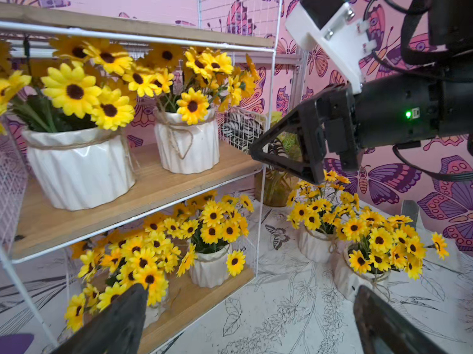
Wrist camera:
| fingertip offset to the sunflower pot seen at (79, 161) (mm) | left 169, then up 8, then forward 129 |
| the rack seen at (27, 229) distance to camera (mm) | 201 |
| fingertip-to-rack seen at (27, 229) lateral offset (mm) | left 215 |
